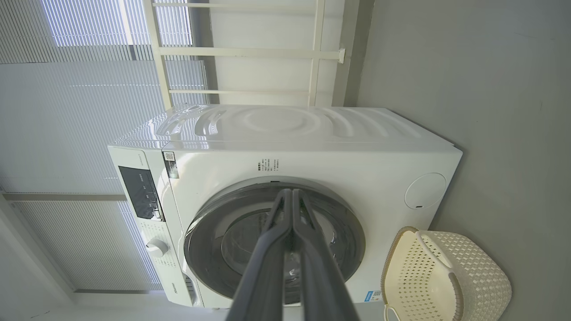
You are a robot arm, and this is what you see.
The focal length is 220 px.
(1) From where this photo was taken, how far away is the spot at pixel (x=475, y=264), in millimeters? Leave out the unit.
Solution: 392
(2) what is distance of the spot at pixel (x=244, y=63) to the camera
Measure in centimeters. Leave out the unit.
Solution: 107.0
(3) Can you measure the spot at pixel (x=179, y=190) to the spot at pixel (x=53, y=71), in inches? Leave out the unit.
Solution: 51.2
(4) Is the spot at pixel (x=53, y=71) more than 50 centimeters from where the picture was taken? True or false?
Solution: true
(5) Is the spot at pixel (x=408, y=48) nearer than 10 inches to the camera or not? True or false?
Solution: false
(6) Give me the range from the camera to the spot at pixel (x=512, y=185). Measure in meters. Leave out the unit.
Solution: 0.380
